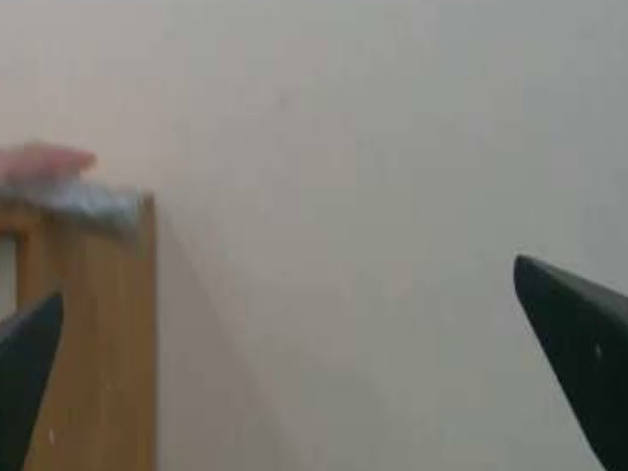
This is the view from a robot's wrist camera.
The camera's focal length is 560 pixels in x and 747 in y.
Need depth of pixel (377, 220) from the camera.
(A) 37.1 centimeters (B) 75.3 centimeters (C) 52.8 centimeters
B
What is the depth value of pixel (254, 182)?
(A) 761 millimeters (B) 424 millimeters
A
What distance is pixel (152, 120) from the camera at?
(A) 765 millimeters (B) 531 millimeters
A
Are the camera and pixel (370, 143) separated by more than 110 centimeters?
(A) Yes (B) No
B
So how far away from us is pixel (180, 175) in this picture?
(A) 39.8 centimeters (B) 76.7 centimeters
B
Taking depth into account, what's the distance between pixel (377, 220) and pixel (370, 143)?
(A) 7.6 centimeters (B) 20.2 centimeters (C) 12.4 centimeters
A
